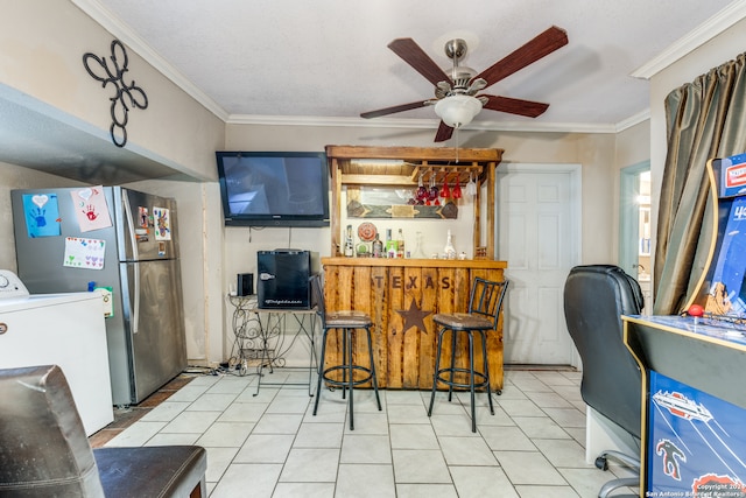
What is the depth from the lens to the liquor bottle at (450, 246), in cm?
325.9
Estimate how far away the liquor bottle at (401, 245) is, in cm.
342.8
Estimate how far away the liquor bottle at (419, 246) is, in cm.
357.0
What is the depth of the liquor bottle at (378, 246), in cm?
337.7
